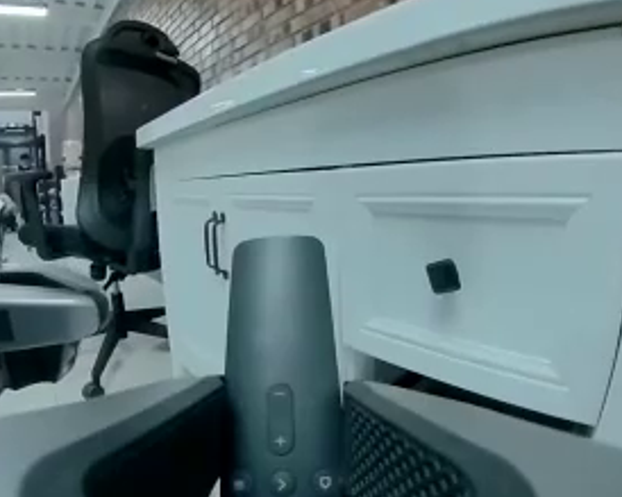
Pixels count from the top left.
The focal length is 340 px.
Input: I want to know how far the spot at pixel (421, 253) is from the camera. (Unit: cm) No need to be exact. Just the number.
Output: 34
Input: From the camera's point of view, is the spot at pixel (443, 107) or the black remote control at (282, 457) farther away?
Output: spot at pixel (443, 107)
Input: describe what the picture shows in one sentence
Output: A gripper holds a dark remote control in front of a white cabinet with drawers and black handles, with a black office chair to the left and a brick wall behind.
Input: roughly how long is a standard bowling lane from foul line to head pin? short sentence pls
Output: It's about 18.3 meters, or 60 feet.
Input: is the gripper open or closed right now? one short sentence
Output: It's partly open, with its jaws closed around an object.
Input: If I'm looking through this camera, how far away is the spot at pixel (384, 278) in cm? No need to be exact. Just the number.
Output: 37
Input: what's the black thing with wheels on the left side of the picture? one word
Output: Chair
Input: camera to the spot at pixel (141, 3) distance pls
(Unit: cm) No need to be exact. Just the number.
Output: 206
